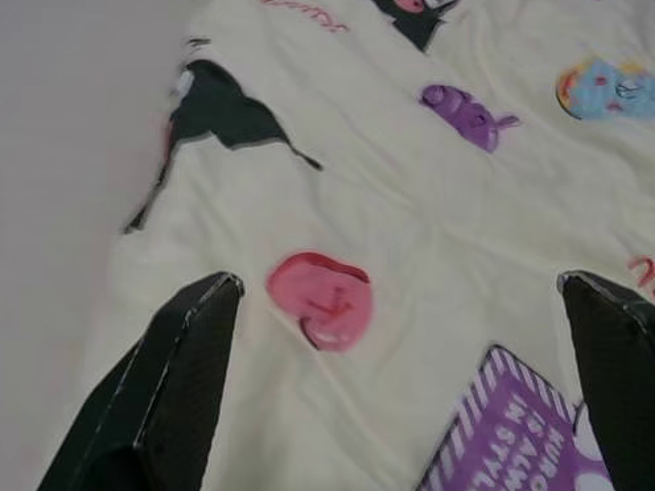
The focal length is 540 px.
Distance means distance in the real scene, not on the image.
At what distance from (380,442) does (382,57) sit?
42.6cm

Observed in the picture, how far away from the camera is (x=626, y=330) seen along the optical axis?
8.4 cm

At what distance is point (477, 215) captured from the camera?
0.41m

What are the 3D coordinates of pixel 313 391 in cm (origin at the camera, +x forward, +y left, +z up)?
(27.7, 0.7, -7.4)

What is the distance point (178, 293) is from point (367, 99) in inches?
16.85

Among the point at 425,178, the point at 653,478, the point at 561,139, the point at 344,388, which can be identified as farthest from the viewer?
the point at 561,139

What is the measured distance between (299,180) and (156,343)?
1.008 ft

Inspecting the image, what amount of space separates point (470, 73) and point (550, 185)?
0.19 metres

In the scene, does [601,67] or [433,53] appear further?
[433,53]

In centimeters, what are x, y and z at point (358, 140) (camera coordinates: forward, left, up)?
(44.5, -2.6, 8.7)

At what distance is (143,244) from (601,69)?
47.2cm

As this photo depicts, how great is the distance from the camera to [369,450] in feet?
0.86

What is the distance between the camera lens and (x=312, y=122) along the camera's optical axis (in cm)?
44.8

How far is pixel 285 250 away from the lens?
1.105 ft

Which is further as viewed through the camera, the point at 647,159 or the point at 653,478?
the point at 647,159

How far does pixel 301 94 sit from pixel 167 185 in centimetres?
16.2

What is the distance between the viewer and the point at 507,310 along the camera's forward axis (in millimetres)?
342

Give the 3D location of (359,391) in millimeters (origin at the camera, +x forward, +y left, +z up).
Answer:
(283, -17, -76)

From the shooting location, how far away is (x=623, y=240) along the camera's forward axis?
1.389 feet

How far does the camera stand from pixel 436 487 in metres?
0.26

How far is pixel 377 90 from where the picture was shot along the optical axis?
0.51 meters

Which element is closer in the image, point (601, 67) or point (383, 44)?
point (601, 67)

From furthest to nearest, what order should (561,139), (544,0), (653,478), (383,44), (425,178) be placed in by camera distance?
(544,0)
(383,44)
(561,139)
(425,178)
(653,478)
